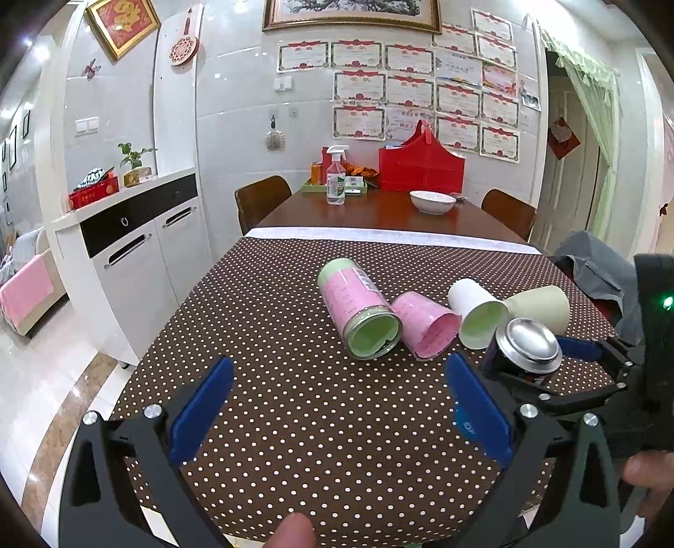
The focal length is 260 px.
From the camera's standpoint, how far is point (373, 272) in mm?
470

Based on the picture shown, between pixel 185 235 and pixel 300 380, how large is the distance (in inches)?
54.89

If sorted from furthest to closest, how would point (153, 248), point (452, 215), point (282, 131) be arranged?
1. point (282, 131)
2. point (153, 248)
3. point (452, 215)

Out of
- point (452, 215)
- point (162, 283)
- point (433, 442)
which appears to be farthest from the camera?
point (162, 283)

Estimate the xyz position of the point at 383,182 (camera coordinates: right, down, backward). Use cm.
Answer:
(20.9, -48.2, -117.5)

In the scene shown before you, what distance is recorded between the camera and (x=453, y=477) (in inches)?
6.36

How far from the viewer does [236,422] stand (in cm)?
21.1

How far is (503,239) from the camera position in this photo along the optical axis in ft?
2.159

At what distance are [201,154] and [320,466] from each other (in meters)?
1.680

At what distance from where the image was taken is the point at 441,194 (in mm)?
902

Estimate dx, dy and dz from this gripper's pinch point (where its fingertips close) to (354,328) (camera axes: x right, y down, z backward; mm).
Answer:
(16, 11, -130)

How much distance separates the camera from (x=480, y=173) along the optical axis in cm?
124.5

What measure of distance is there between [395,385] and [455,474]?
119 mm

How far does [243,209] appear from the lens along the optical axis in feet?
2.678

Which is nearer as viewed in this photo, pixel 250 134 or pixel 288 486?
pixel 288 486

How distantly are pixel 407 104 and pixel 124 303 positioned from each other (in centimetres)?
167.9

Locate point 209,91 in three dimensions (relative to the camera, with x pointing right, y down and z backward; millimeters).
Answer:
(-767, -1128, -1080)

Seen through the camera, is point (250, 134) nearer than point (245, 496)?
No

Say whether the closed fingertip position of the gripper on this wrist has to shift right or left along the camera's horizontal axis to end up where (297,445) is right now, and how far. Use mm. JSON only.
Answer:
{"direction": "left", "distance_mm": 37}

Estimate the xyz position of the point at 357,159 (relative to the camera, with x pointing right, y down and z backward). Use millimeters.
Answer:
(95, -658, -1284)

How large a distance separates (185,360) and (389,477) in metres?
0.265

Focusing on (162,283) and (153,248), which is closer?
(153,248)

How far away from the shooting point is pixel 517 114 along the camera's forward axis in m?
1.017

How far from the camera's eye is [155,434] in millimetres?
51

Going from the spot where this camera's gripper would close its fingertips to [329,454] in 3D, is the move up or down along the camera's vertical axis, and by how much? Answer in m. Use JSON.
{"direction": "down", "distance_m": 0.116}

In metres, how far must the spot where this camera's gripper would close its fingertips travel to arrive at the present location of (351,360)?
0.172

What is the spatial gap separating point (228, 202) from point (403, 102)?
117.1 cm
